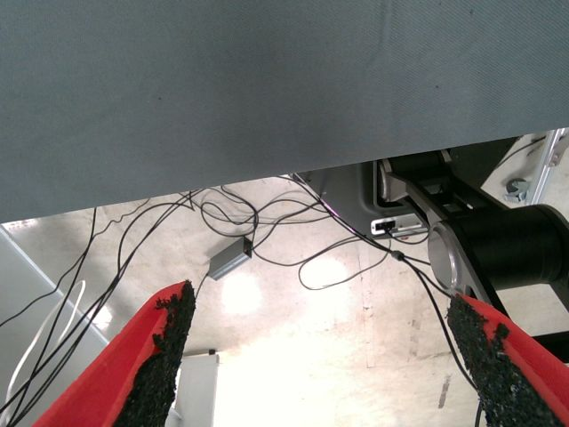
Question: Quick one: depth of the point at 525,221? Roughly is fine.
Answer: 51 centimeters.

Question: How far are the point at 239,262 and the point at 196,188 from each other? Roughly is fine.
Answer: 121 centimeters.

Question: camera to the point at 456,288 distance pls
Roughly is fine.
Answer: 52 centimeters.

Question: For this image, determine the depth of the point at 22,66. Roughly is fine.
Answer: 18 centimeters.

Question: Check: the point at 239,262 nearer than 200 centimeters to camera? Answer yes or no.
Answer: Yes.

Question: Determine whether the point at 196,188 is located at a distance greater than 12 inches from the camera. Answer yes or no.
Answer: No.

